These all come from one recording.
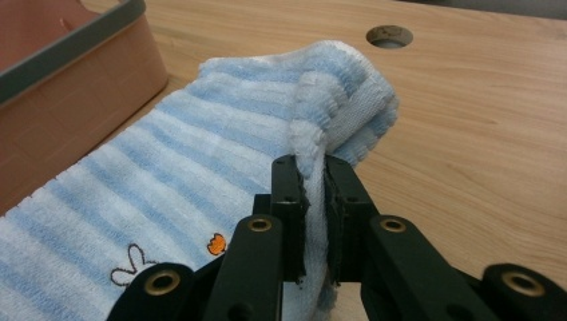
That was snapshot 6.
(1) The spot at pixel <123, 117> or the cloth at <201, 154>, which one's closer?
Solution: The cloth at <201, 154>
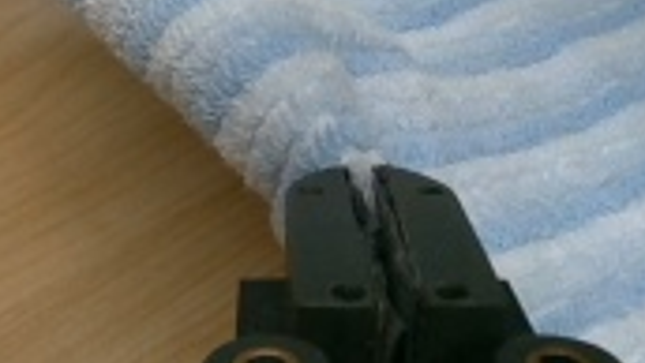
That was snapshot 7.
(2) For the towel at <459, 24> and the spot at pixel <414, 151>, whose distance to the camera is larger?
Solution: The towel at <459, 24>
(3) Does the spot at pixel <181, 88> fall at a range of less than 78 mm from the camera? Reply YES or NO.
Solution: NO
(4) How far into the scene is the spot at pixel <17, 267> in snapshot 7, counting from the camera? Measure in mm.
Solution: About 176 mm
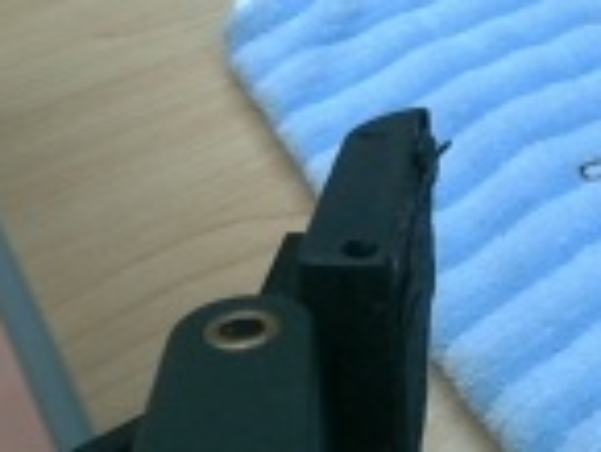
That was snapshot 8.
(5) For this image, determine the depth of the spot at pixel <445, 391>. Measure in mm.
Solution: About 228 mm
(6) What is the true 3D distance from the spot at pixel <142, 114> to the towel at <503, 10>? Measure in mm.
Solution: About 122 mm
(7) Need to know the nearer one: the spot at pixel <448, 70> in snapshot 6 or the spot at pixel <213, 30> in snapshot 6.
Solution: The spot at pixel <448, 70> in snapshot 6
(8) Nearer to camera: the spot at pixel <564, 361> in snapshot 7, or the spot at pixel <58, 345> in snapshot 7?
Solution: The spot at pixel <564, 361> in snapshot 7
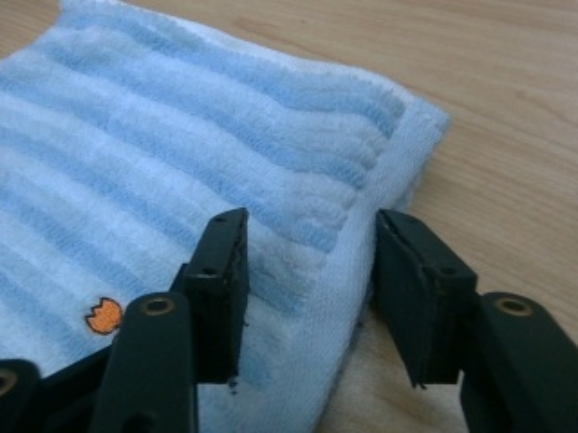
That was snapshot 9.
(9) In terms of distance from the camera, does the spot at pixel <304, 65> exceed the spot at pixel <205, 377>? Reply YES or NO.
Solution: YES
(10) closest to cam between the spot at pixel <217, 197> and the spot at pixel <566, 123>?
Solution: The spot at pixel <217, 197>
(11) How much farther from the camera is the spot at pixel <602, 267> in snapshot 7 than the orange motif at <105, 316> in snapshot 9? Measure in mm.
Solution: 72 mm
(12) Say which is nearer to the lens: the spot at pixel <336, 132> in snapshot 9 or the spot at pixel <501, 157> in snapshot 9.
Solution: The spot at pixel <336, 132> in snapshot 9
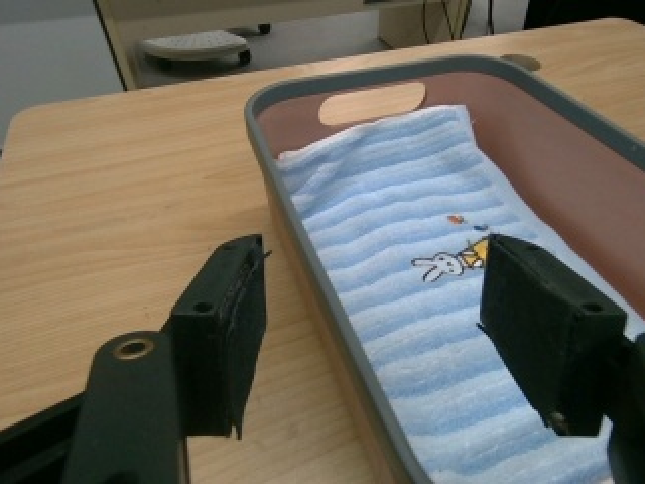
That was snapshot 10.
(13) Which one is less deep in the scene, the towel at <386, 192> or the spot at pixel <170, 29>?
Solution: The towel at <386, 192>
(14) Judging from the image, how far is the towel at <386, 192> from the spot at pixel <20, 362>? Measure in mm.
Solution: About 241 mm
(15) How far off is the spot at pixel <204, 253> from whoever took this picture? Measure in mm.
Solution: About 298 mm
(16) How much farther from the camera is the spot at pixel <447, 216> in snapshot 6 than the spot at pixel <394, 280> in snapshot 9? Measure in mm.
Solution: 102 mm
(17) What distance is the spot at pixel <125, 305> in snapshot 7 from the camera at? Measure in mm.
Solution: About 174 mm
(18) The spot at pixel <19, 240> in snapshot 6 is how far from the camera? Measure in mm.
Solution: About 118 mm
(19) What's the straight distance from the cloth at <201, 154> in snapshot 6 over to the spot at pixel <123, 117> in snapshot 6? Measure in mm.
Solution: About 160 mm
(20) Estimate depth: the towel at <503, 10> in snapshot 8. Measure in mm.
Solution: About 290 mm
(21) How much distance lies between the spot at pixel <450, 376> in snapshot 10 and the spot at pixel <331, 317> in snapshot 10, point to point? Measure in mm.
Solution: About 86 mm
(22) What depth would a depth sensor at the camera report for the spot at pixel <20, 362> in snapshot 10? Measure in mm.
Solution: About 242 mm
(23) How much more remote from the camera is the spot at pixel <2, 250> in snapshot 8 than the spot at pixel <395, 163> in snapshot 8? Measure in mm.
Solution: About 63 mm
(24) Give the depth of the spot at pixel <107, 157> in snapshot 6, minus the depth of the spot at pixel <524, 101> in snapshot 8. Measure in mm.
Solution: -107 mm
